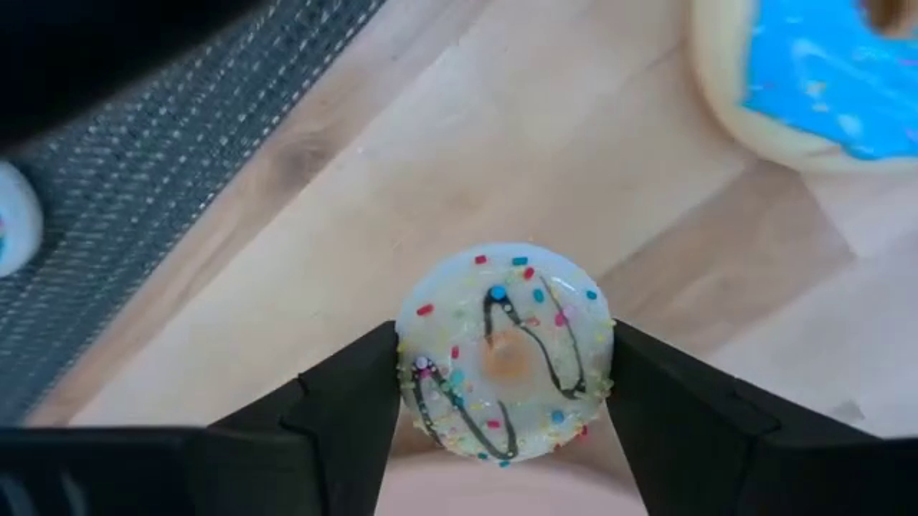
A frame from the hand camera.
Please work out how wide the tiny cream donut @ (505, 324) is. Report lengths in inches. 1.7 in
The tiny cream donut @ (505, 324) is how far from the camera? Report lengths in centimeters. 9.2 cm
